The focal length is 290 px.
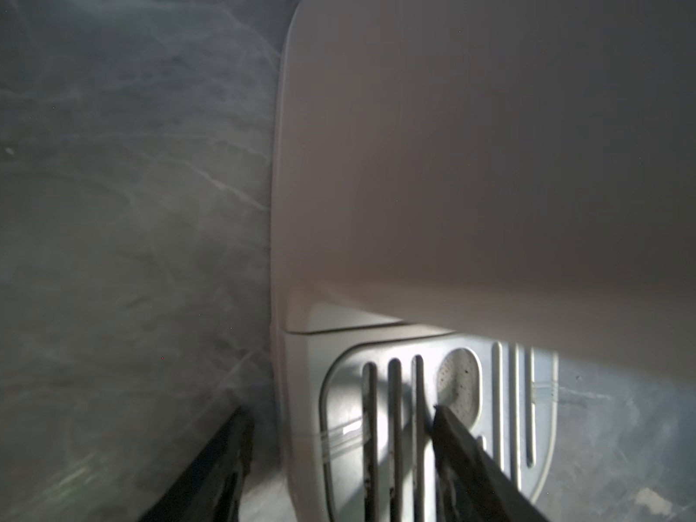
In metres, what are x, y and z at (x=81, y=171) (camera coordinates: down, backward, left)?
(-0.024, -0.081, 0.075)

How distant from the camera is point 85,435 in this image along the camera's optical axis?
0.081m

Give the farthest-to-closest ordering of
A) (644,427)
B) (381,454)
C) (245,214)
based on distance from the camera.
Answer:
(644,427), (245,214), (381,454)

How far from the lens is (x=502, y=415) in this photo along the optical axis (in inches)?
4.40

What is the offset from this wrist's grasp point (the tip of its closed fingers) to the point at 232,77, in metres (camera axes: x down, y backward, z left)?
(-0.107, -0.002, 0.038)

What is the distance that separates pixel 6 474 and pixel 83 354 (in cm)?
3.1

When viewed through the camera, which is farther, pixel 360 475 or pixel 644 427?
pixel 644 427

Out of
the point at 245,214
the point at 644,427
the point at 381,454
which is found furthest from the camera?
the point at 644,427

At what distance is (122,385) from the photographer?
85mm

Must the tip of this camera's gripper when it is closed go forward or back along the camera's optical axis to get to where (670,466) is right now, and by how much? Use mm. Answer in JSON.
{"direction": "forward", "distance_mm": 121}

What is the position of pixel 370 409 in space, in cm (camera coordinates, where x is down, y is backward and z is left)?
(4.0, -8.5, -0.6)

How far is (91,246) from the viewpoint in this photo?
8.2cm

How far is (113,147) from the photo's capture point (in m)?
0.084

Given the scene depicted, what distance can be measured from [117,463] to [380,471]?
0.077m

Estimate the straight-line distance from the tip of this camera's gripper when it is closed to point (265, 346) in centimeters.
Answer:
3.5

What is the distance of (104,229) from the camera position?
83 millimetres

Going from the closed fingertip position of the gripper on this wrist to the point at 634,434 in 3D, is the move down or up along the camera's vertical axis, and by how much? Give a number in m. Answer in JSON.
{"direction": "down", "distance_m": 0.059}

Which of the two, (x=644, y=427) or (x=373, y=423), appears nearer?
(x=373, y=423)

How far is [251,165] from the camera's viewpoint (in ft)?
0.329

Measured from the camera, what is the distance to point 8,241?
0.246ft

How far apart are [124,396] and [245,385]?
34 millimetres

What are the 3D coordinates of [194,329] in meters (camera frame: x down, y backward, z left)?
(0.020, -0.093, 0.049)

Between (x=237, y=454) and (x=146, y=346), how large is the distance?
40mm

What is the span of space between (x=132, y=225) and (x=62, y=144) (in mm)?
26

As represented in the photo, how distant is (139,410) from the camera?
87mm

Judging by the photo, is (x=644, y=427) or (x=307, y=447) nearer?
(x=307, y=447)
